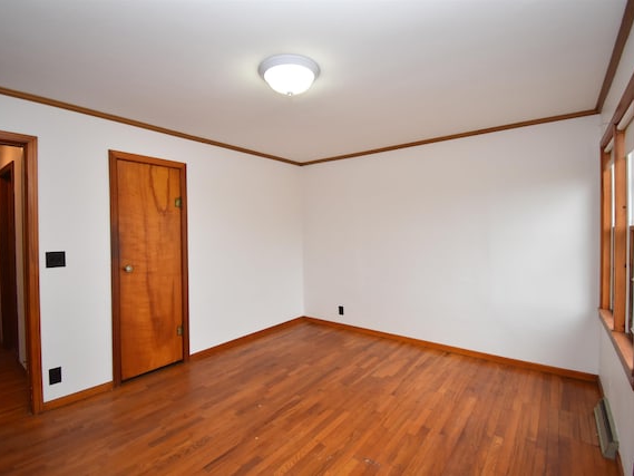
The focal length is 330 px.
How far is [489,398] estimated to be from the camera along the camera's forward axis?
2.70 m

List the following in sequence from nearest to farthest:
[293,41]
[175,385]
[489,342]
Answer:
[293,41] → [175,385] → [489,342]

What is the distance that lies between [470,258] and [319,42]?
2703mm

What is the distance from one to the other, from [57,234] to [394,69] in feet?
9.00

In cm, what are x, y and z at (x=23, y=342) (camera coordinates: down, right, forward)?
(102, -285, 314)

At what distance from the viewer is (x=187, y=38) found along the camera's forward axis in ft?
5.57

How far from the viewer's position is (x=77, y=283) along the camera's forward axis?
264cm

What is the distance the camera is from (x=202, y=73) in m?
2.08

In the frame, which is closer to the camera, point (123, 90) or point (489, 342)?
point (123, 90)

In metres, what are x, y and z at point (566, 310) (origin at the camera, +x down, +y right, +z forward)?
(0.65, 2.24, 3.04)

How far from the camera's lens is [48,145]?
247 cm

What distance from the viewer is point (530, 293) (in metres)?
3.20

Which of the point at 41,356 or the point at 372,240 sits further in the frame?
the point at 372,240

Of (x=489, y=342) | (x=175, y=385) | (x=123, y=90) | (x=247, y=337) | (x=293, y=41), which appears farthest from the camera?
(x=247, y=337)

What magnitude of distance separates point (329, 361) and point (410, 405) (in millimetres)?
1046

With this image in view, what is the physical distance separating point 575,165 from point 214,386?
3729mm

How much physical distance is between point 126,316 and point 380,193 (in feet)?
10.1

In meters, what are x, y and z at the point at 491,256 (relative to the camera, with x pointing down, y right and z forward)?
(0.19, 1.77, 3.41)

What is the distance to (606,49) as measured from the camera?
6.19 feet

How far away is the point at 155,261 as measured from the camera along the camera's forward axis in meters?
3.18

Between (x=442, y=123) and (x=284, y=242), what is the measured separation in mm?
2510

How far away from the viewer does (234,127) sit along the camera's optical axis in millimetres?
3181

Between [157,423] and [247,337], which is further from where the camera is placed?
[247,337]
